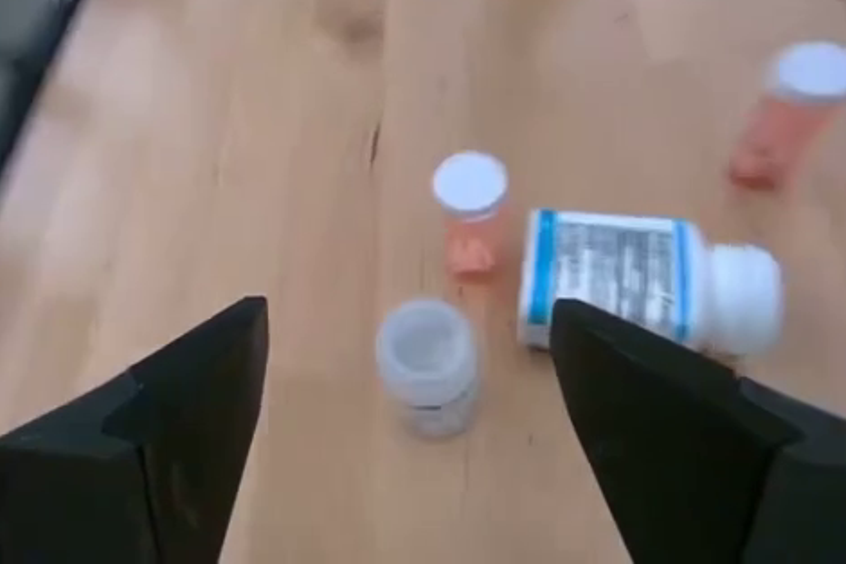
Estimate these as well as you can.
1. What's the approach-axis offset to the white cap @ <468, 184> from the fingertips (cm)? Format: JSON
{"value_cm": 10.6}
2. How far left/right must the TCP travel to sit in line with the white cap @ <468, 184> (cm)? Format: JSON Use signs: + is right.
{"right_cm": 3.1}
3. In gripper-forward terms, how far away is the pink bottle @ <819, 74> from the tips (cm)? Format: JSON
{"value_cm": 11.7}
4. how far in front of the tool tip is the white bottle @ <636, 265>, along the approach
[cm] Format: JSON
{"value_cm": 9.2}
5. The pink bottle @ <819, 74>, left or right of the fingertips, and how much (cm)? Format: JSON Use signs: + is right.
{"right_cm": 15.5}
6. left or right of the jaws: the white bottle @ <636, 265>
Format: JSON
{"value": "right"}
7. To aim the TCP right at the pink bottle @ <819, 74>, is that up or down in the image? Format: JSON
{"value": "up"}
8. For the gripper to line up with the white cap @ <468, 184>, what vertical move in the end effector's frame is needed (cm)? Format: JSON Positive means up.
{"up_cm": 0.1}
